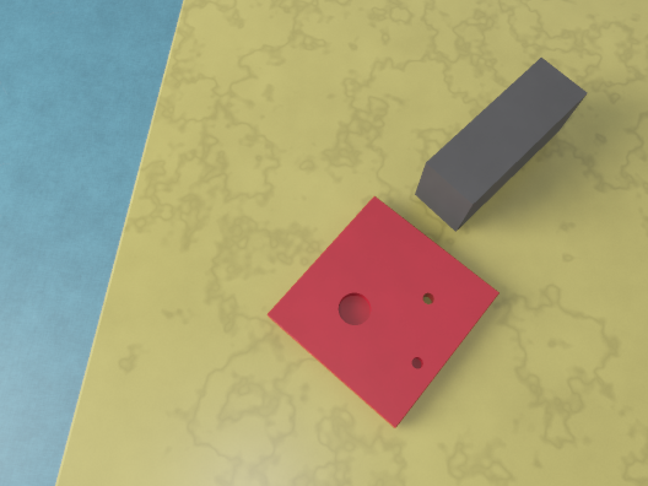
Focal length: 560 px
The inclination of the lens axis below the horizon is 72 deg.
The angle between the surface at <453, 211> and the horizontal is 90 deg.
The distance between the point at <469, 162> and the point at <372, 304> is 9.0 centimetres.
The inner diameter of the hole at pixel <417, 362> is 0.6 centimetres.
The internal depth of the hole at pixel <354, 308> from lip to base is 0.6 centimetres.
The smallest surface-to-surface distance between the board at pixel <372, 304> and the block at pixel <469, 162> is 1.6 centimetres.
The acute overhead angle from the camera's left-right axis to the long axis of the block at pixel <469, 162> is 43 deg.
